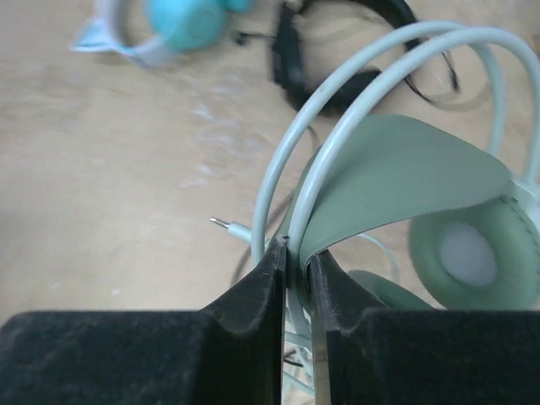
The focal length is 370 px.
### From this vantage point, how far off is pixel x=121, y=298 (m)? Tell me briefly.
Estimated at 0.436 meters.

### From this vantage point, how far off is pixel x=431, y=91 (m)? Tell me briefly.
Estimated at 0.450 meters.

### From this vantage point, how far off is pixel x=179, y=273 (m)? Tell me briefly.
Estimated at 0.436 meters.

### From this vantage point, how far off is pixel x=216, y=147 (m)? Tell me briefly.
Estimated at 0.456 meters.

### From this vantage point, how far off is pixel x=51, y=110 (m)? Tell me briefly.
Estimated at 0.477 meters.

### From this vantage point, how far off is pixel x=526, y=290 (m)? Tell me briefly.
Estimated at 0.168 meters.

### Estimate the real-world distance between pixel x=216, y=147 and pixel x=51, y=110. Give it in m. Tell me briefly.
Best guess: 0.211 meters.

